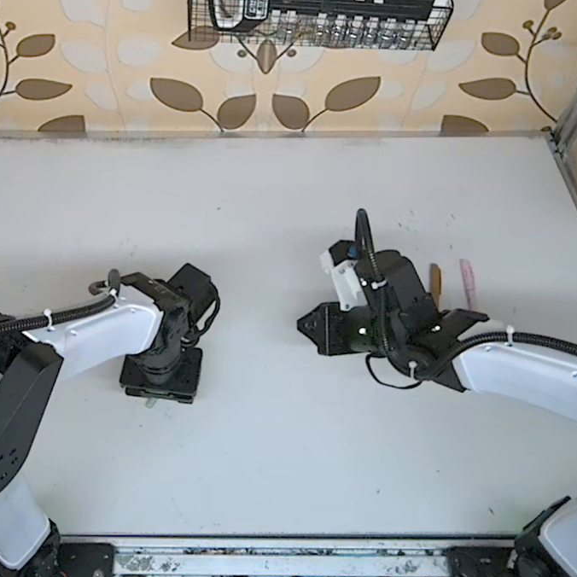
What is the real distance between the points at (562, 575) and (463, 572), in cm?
13.8
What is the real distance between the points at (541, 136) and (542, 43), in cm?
20.7
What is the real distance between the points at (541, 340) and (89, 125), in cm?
92.8
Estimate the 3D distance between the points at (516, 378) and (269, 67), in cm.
72.7
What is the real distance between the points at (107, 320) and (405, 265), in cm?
33.2
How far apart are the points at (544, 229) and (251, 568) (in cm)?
73.5
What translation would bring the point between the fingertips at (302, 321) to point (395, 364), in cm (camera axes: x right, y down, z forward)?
7.7, 0.7, -20.5
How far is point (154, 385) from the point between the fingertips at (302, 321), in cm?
23.0
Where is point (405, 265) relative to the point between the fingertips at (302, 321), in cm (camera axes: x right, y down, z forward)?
9.0, -10.0, -19.6
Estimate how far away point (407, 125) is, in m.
1.23
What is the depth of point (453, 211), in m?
1.11
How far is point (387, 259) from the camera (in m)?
0.73
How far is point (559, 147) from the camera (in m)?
1.24
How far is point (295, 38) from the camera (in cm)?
89.4
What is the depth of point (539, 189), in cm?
113.7
